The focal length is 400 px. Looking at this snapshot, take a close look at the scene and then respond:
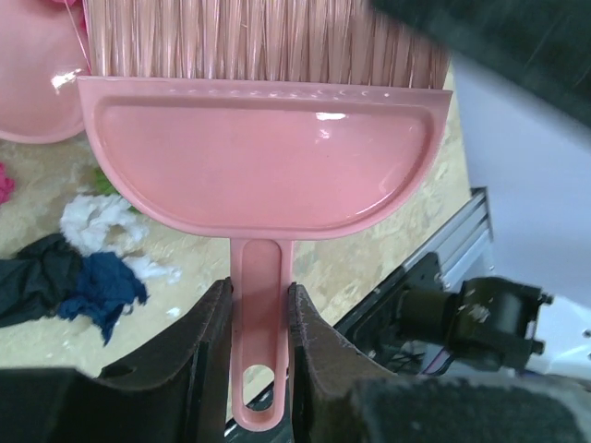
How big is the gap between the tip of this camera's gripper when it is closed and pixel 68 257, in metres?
0.127

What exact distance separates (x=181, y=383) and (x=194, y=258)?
0.229 m

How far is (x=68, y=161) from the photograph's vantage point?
9.02 inches

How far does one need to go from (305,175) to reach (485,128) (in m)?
0.585

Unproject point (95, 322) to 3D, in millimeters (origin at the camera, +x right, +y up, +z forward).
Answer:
(-119, -60, 230)

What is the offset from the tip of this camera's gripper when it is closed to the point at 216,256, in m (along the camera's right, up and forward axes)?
(-0.048, -0.001, 0.157)

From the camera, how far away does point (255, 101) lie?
125 mm

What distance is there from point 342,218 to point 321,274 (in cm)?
26.2

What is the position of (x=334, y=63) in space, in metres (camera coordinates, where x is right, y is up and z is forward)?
(0.012, 0.050, 0.126)

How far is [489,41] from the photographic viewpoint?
0.074 meters

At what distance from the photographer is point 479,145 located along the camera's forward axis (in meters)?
0.639

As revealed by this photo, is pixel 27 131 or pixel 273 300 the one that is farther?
pixel 27 131

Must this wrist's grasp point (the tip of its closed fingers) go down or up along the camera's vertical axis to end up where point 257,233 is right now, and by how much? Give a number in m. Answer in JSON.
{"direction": "up", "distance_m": 0.021}

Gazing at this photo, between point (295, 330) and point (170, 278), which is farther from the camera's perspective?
point (170, 278)

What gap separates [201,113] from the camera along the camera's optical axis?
12.6 cm

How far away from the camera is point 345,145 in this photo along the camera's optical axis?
0.132 meters

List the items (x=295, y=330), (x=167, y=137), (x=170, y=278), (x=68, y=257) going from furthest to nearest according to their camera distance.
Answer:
(x=170, y=278) → (x=68, y=257) → (x=167, y=137) → (x=295, y=330)

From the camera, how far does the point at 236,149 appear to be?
12.9 centimetres

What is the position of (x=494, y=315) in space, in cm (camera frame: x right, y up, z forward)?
(18.7, -8.8, 37.7)

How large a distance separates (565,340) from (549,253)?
0.332 metres

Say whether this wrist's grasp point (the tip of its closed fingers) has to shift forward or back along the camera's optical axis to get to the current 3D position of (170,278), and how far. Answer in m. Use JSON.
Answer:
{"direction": "forward", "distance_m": 0.127}

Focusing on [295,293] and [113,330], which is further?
[113,330]

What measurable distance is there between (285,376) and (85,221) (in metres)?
0.151

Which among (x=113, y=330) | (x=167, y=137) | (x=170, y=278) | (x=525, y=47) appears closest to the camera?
(x=525, y=47)

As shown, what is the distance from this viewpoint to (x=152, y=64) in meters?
0.124

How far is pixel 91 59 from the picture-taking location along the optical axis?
12.5 cm

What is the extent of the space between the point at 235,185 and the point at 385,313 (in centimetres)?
35.9
